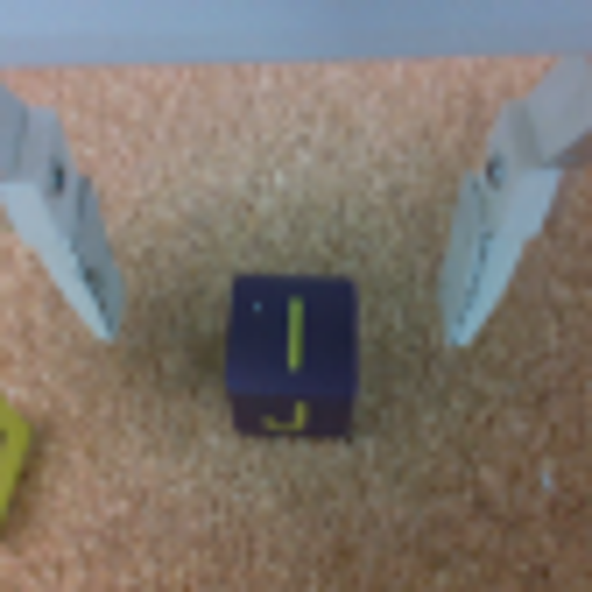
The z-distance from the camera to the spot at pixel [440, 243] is 0.253 metres.
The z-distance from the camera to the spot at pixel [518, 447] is 0.220 metres.
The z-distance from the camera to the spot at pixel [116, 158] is 0.266 metres.
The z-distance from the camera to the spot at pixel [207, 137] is 0.271 metres.
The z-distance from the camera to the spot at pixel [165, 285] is 0.243 metres.
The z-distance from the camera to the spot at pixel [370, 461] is 0.217 metres.
